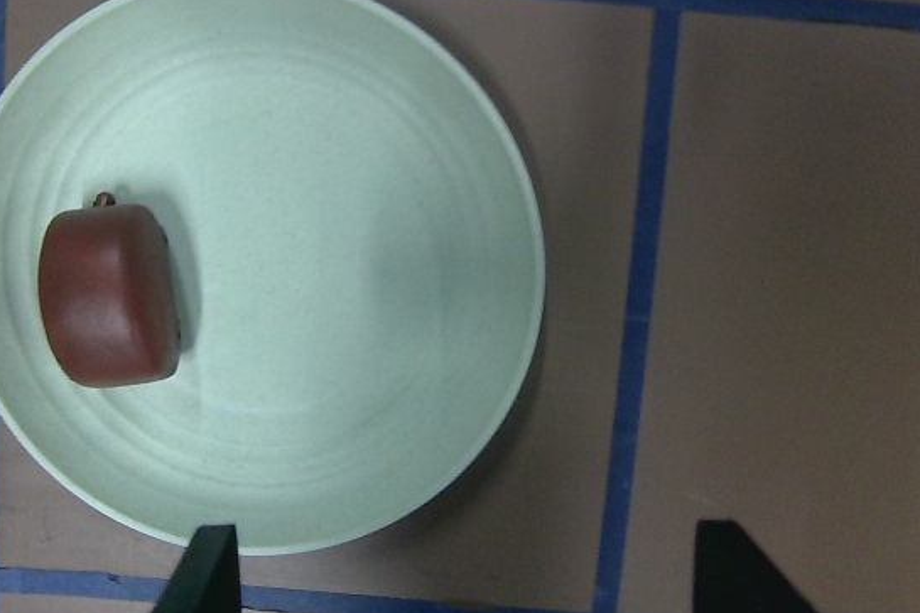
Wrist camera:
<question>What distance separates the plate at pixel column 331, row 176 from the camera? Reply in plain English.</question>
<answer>281mm.</answer>
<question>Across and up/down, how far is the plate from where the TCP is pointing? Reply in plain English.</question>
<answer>Move 38mm left and 76mm up to align with the plate.</answer>
